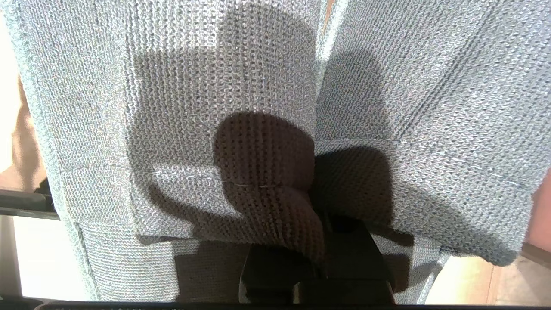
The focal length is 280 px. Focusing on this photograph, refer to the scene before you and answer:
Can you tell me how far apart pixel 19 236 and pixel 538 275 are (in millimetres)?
879

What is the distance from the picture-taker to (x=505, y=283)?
0.572 m

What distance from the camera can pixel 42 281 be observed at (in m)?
0.299

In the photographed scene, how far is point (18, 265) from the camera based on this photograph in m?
0.296

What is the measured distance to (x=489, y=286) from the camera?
1.876 ft

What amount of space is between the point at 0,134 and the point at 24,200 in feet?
1.024

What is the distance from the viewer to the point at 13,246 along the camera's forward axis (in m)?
0.292

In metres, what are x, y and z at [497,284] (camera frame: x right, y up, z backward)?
(0.458, -0.268, -0.572)

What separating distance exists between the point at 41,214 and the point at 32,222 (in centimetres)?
1.0

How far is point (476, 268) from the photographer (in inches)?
22.37

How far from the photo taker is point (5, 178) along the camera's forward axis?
0.523 meters

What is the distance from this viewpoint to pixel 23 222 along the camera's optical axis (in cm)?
28.9

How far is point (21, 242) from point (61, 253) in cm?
4.1

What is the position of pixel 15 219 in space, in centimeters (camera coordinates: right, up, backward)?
(-27.5, -6.8, -28.8)
